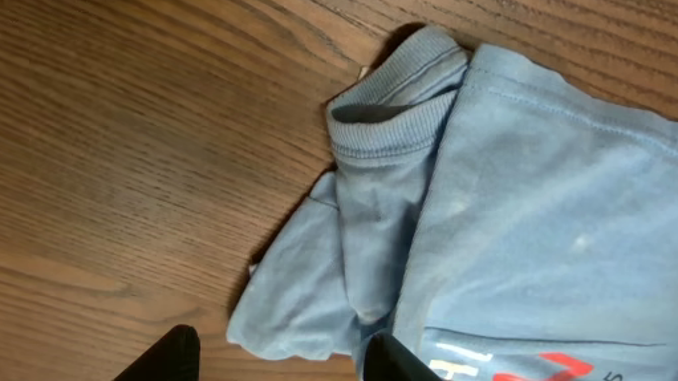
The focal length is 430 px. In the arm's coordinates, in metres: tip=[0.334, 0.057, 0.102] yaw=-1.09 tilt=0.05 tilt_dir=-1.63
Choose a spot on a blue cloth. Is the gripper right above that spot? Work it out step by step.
Blue cloth: at (547, 290)
Where the gripper would land: (273, 156)
Error right in the image ≈ 0.137 m
Error up in the image ≈ -0.066 m
Image right, in the arm's axes = (cos(yaw), sin(yaw)) = (cos(-1.09), sin(-1.09)) = (0.462, -0.887)
Image up, in the arm's axes = (-sin(yaw), cos(yaw)) = (0.887, 0.462)
Move = error right × image right + error up × image up = 0.137 × (0.462, -0.887) + (-0.066) × (0.887, 0.462) = (0.005, -0.152) m
New position = tip + move = (0.334, 0.057) + (0.005, -0.152) = (0.339, -0.095) m
Distance to move = √(0.005² + (-0.152)²) = 0.152 m
Lined up (within 0.02 m)? 0.152 ≥ 0.02, so no
